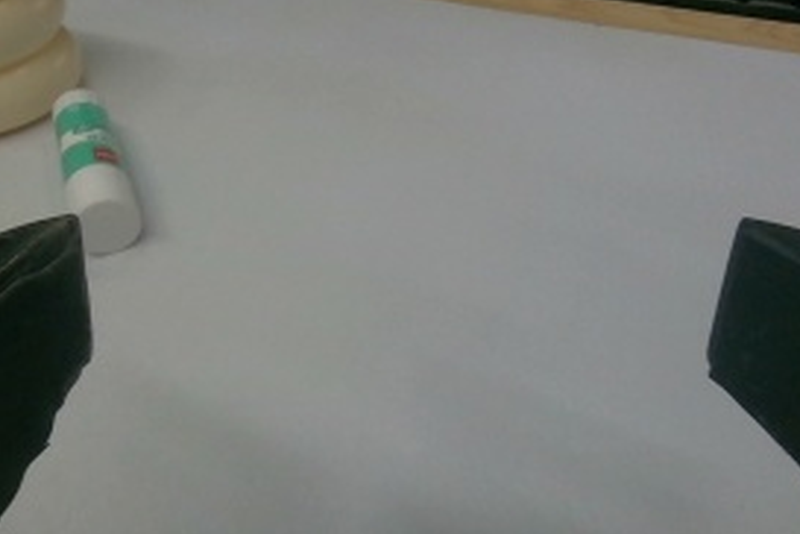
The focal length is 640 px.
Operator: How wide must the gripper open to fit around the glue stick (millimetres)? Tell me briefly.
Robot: roughly 21 millimeters
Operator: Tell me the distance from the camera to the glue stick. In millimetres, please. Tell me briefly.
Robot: That's 237 millimeters.
